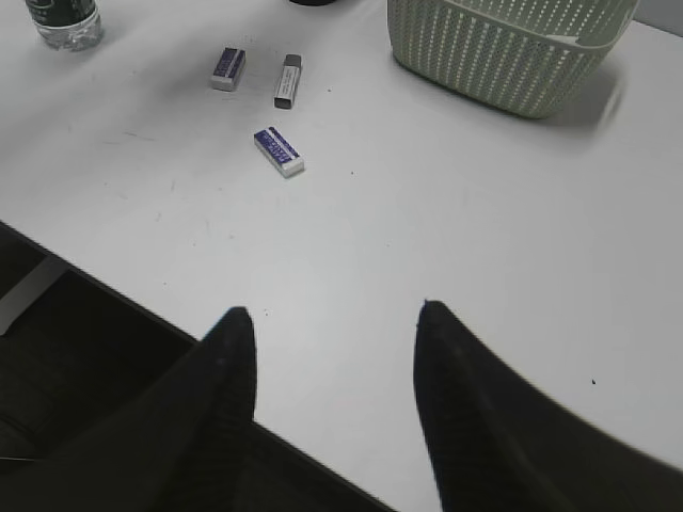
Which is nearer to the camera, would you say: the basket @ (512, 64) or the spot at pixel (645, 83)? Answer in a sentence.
The basket @ (512, 64) is closer.
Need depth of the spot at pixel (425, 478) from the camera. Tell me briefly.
0.304 metres, roughly.
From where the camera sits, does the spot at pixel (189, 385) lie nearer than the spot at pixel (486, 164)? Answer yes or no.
Yes
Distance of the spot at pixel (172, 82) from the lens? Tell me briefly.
Around 0.483 metres.
